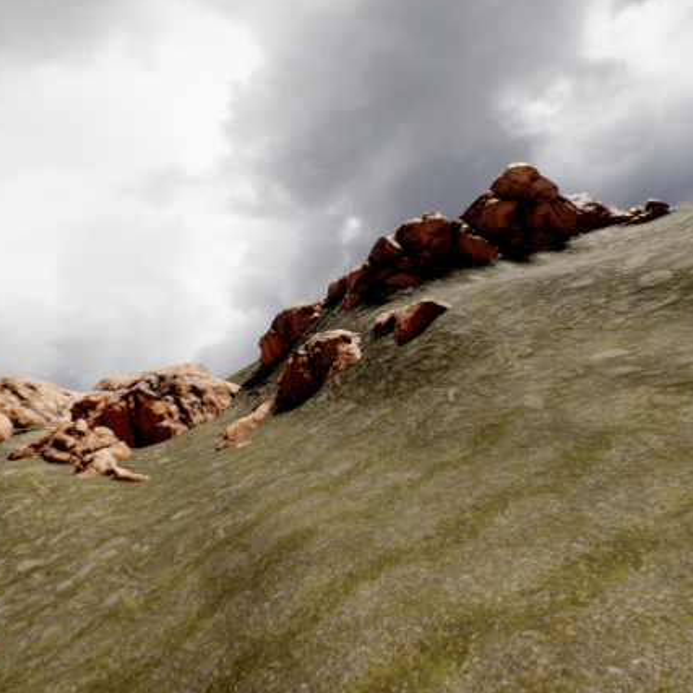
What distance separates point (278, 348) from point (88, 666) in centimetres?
3233

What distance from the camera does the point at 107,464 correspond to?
29950 millimetres

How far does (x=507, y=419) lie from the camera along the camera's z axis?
15.3 metres

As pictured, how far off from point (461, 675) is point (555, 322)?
16420 mm

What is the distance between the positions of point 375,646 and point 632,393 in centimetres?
980

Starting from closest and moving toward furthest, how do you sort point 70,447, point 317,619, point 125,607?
point 317,619
point 125,607
point 70,447

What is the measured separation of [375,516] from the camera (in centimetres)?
1276

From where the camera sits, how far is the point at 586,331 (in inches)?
750

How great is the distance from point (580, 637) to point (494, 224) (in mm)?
38681

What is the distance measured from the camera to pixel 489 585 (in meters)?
8.50

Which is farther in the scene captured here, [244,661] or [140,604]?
[140,604]

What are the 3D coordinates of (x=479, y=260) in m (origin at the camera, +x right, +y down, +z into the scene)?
(9.08, -5.97, 35.14)

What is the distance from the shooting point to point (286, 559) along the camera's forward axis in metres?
12.2

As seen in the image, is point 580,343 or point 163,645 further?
point 580,343

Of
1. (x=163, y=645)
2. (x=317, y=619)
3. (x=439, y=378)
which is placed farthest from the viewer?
(x=439, y=378)

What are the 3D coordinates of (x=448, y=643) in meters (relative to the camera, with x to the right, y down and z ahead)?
(1.39, 4.00, 7.42)

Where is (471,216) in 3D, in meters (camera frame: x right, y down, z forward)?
(10.77, -11.29, 44.02)

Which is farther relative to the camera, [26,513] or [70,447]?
[70,447]

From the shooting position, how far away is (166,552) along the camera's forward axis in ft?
55.9

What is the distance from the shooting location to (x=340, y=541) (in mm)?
12126

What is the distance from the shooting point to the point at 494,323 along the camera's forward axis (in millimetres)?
22665

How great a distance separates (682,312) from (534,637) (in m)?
14.5

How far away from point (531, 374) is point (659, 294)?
20.4 feet
